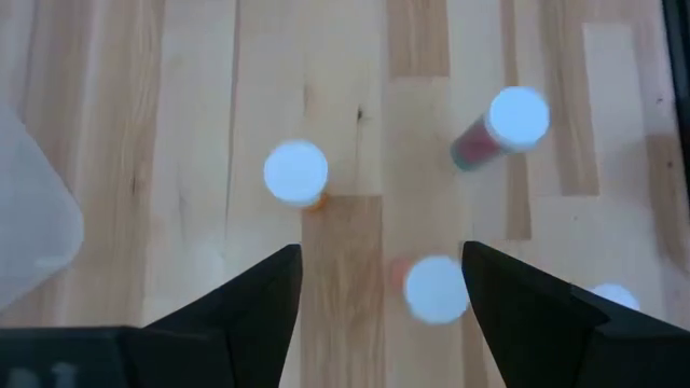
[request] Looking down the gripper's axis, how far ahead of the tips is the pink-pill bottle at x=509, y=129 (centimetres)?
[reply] 4.9 cm.
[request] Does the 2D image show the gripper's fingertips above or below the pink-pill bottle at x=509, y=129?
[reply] Below.
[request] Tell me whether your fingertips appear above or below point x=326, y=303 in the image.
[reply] Above.
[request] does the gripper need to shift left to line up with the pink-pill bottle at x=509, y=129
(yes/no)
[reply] No.
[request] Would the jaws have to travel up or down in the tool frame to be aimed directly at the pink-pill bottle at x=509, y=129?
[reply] Up.
